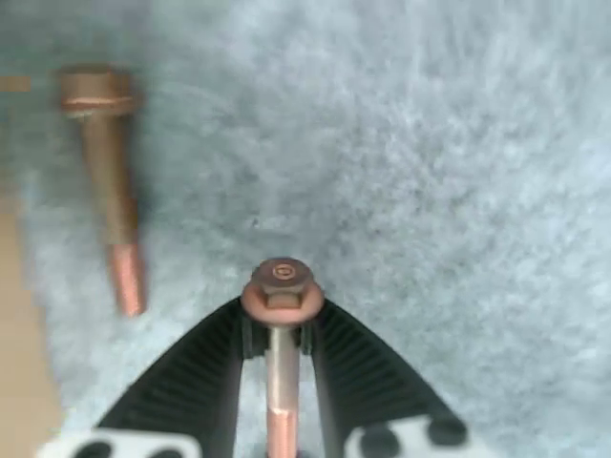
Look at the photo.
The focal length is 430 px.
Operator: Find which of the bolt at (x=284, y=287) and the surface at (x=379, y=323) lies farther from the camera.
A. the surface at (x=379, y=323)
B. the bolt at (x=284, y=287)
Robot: A. the surface at (x=379, y=323)
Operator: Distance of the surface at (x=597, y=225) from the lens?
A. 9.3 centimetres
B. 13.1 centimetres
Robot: B. 13.1 centimetres
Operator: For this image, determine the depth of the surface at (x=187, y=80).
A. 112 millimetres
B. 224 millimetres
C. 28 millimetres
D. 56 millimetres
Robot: A. 112 millimetres
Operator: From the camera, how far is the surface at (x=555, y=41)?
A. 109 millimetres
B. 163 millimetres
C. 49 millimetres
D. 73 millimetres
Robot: A. 109 millimetres
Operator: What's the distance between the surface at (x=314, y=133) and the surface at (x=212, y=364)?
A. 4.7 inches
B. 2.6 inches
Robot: B. 2.6 inches
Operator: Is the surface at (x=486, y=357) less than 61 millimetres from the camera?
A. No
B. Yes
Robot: A. No
